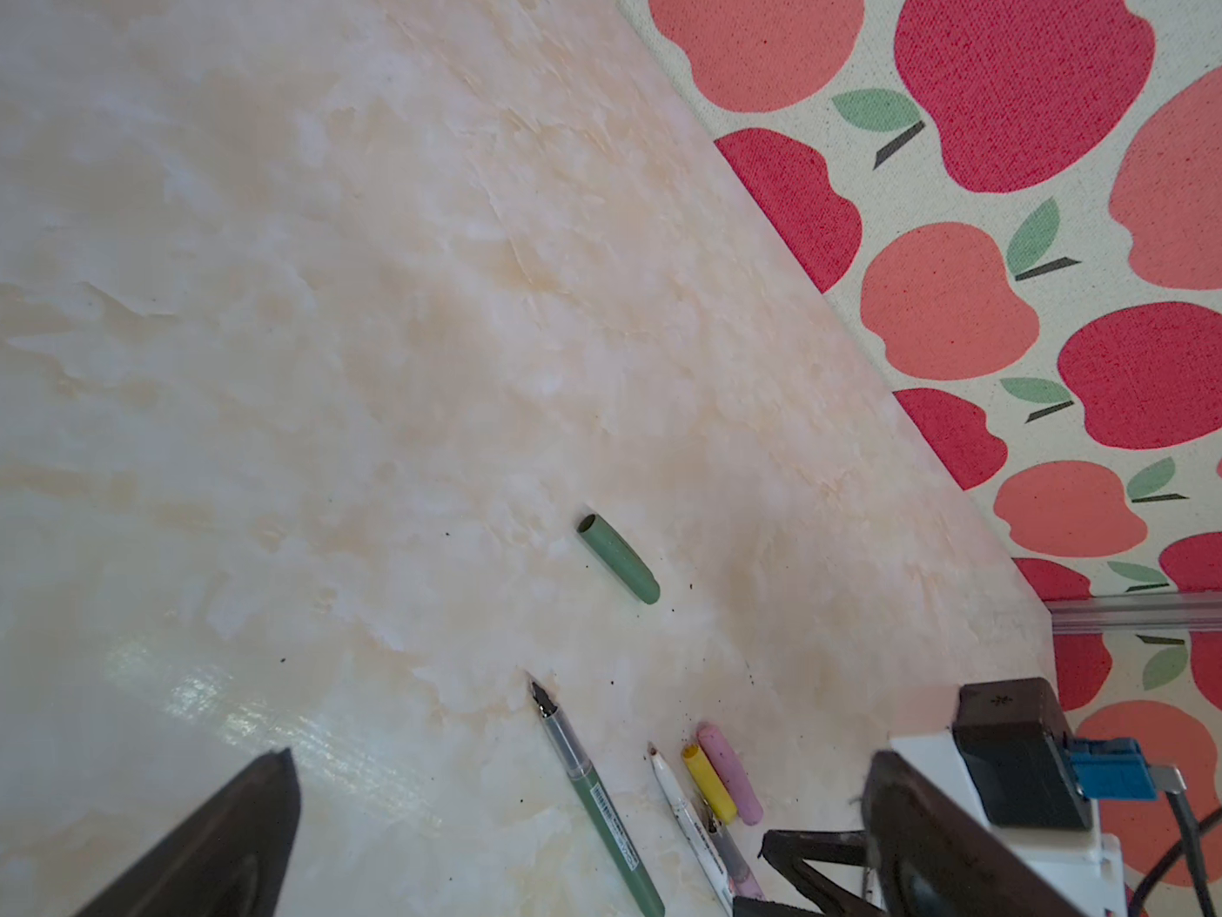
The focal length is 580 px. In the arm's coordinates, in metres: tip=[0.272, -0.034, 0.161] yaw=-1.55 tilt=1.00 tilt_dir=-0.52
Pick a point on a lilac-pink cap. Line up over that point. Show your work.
Lilac-pink cap: at (709, 737)
Going straight down, the gripper lands at: (302, 720)
Gap right in the image ~ 0.211 m
Gap up in the image ~ -0.019 m
Image right, in the arm's axes = (cos(yaw), sin(yaw)) = (cos(-1.55), sin(-1.55)) = (0.021, -1.000)
Image up, in the arm's axes = (-sin(yaw), cos(yaw)) = (1.000, 0.021)
Move = gap right * image right + gap up * image up = 0.211 * (0.021, -1.000) + (-0.019) * (1.000, 0.021) = (-0.015, -0.211) m
New position = tip + move = (0.272, -0.034) + (-0.015, -0.211) = (0.257, -0.245) m
Length of the move = sqrt((-0.015)**2 + (-0.211)**2) = 0.212 m
Lined up to begin with (within 0.02 m)? 0.212 >= 0.02, so no
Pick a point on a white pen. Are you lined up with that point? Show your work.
White pen: at (687, 817)
Going straight down, the gripper lands at: (302, 720)
Gap right in the image ~ 0.192 m
Gap up in the image ~ -0.053 m
Image right, in the arm's axes = (cos(yaw), sin(yaw)) = (cos(-1.55), sin(-1.55)) = (0.021, -1.000)
Image up, in the arm's axes = (-sin(yaw), cos(yaw)) = (1.000, 0.021)
Move = gap right * image right + gap up * image up = 0.192 * (0.021, -1.000) + (-0.053) * (1.000, 0.021) = (-0.049, -0.193) m
New position = tip + move = (0.272, -0.034) + (-0.049, -0.193) = (0.223, -0.227) m
Length of the move = sqrt((-0.049)**2 + (-0.193)**2) = 0.199 m
Lined up (within 0.02 m)? 0.199 >= 0.02, so no
